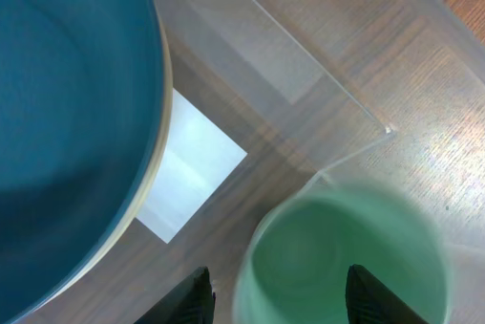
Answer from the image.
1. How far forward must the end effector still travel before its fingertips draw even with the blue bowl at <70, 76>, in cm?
9.4 cm.
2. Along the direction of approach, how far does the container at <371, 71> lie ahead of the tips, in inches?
5.9 in.
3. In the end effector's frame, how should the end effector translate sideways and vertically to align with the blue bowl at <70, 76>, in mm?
110 mm to the left and 47 mm up.
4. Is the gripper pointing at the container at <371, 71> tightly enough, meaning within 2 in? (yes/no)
No.
